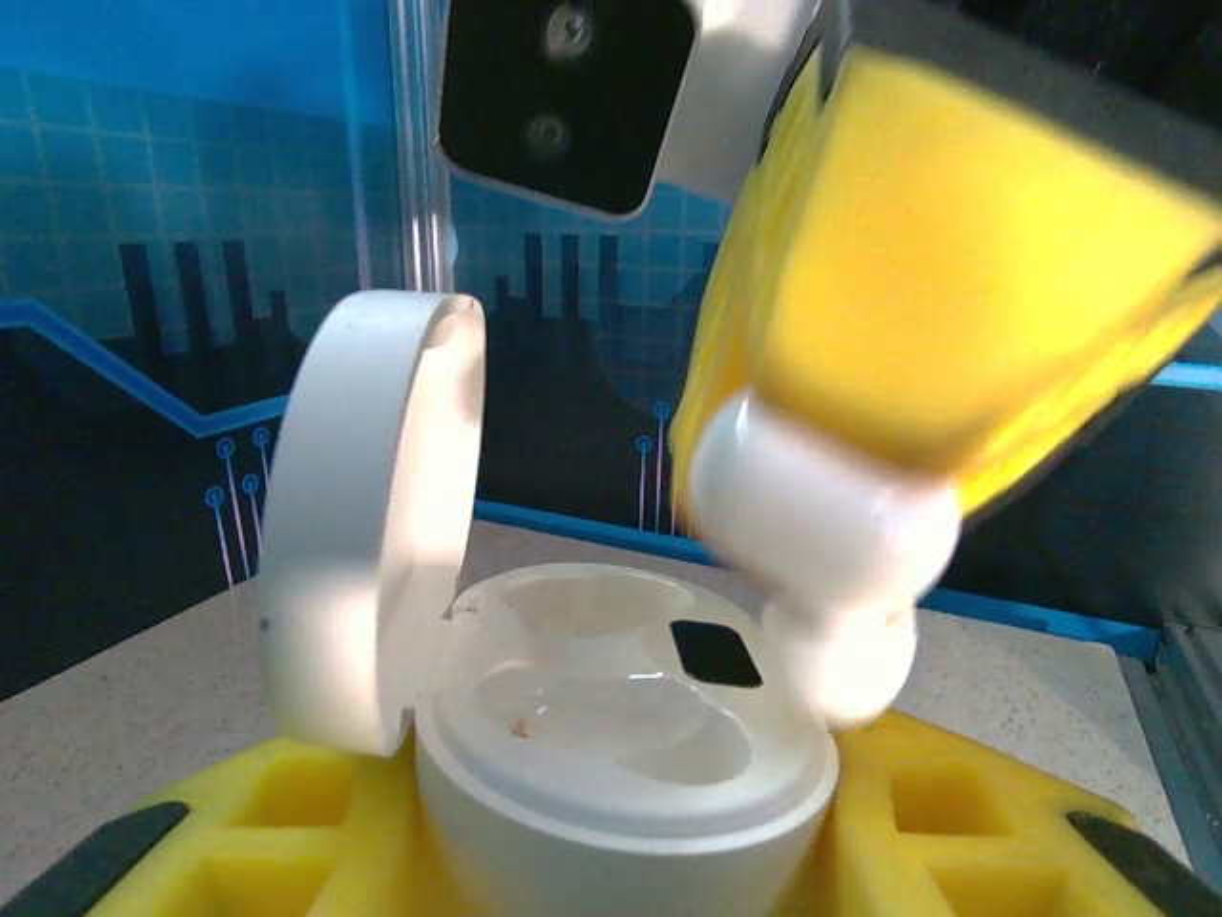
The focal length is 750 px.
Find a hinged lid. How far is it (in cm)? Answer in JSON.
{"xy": [371, 488], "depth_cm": 5.3}
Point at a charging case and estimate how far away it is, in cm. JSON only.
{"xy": [621, 759], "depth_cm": 6.1}
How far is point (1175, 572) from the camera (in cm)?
60.3
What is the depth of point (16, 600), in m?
0.502
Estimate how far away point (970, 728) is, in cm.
48.1
